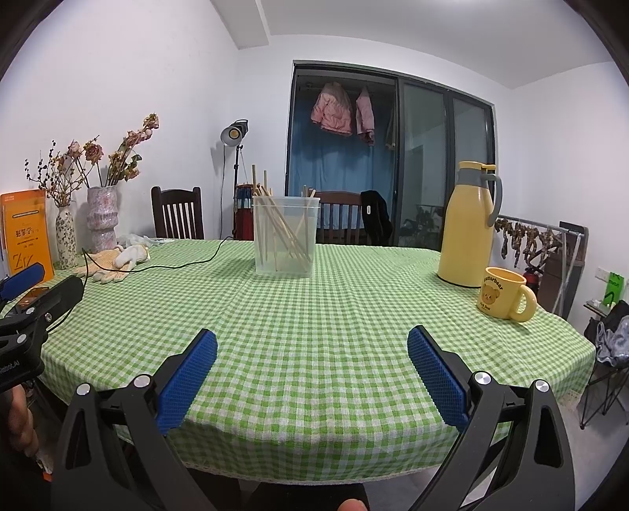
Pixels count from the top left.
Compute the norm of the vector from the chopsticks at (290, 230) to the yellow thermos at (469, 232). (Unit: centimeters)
The straight-line distance between the chopsticks at (290, 230) and the yellow thermos at (469, 232) is 42.0 centimetres.
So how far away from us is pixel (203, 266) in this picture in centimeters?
Pixel (203, 266) lies at roughly 57.7 centimetres from the camera.
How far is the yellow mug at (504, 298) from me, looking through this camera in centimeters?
The range from the camera to the yellow mug at (504, 298) is 33.1 centimetres.
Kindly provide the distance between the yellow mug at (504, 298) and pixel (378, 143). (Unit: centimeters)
The distance from the yellow mug at (504, 298) to pixel (378, 143) is 327.0 centimetres.
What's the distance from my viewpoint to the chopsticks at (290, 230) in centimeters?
In camera coordinates, the chopsticks at (290, 230) has a depth of 51.0 centimetres.
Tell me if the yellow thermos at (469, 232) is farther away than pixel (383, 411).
Yep
